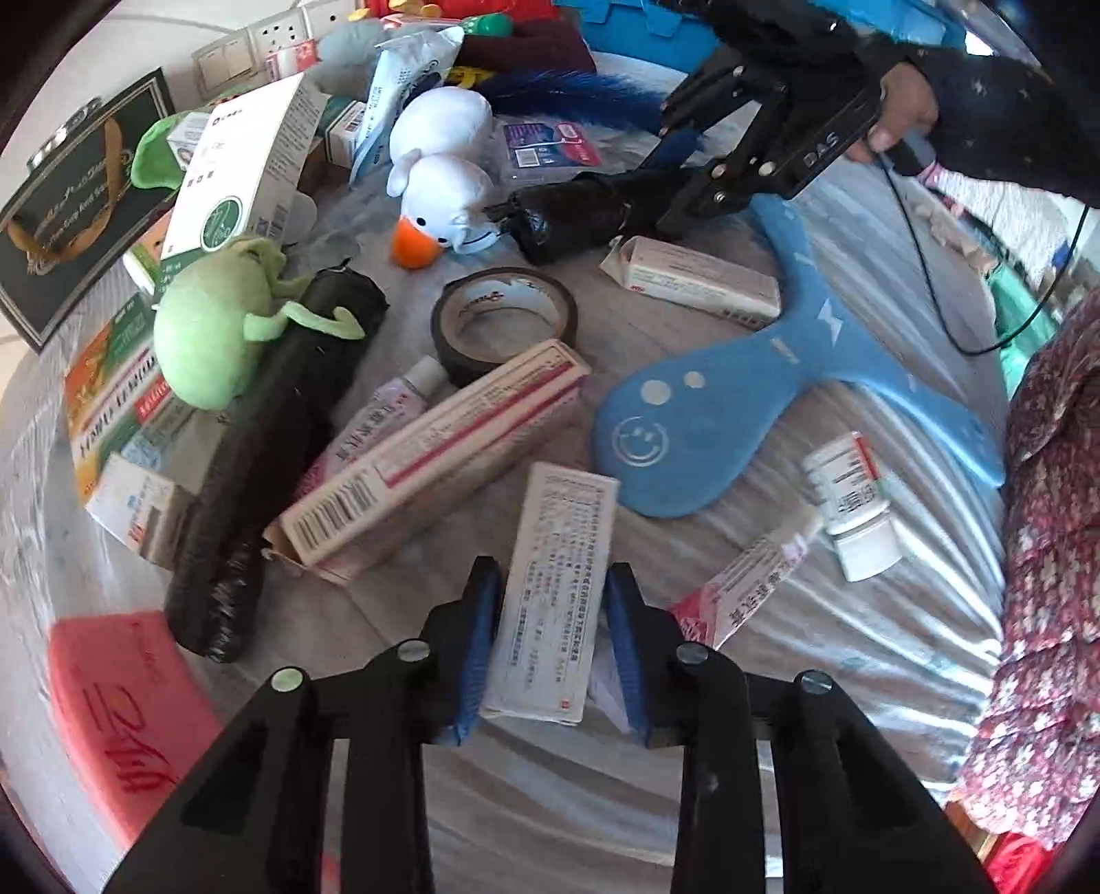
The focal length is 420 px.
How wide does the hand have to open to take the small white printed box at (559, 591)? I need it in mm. 26 mm
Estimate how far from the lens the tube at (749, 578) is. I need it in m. 0.121 m
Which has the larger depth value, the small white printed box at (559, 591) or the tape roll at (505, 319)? the tape roll
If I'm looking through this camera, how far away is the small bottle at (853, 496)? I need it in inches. 4.7 in
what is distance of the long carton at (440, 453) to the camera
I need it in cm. 11.2 cm
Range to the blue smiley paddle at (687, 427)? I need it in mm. 142 mm
